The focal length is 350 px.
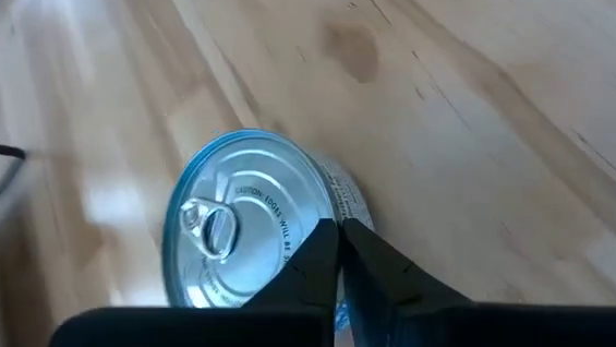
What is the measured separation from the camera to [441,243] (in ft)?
0.409

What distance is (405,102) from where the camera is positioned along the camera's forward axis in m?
0.138

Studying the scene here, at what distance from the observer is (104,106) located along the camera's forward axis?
0.253 metres

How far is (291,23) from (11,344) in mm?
322

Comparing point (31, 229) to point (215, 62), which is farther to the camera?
point (31, 229)

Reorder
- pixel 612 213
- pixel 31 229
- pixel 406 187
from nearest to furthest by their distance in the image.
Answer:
1. pixel 612 213
2. pixel 406 187
3. pixel 31 229

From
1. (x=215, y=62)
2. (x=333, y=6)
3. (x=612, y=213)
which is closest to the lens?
(x=612, y=213)

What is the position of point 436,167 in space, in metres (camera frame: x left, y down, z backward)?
(-0.047, -0.002, -0.129)

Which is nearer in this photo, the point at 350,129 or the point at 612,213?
the point at 612,213

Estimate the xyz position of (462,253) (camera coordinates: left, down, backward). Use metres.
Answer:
(-0.053, 0.027, -0.120)

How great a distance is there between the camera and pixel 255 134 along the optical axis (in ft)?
0.426

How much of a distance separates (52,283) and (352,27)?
271 mm

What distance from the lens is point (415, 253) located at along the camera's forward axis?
12.9cm

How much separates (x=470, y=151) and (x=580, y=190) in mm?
34

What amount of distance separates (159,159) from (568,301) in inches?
8.02

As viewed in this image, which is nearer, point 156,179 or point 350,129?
point 350,129

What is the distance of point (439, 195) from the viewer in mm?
127

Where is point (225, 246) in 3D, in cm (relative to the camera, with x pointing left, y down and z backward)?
(3.1, 2.7, -13.3)

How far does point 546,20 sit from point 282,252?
0.386 ft

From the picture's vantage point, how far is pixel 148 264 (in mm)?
204

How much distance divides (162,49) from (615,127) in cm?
23.0

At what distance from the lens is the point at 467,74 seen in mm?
128

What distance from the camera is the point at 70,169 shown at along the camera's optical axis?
0.870ft
